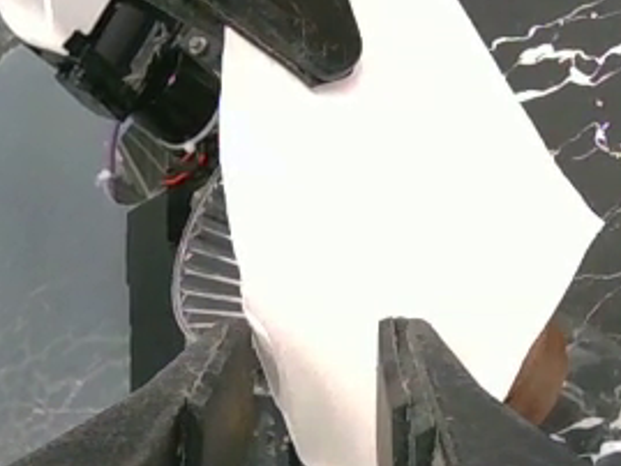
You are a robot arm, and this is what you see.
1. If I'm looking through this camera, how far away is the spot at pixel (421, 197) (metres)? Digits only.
0.182
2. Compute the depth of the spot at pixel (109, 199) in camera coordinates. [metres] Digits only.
0.702
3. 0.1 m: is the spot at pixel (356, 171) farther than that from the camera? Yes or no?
yes
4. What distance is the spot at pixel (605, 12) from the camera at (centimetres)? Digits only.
49.8
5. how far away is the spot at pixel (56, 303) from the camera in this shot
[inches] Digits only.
26.9
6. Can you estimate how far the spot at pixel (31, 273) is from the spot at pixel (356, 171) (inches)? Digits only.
23.3
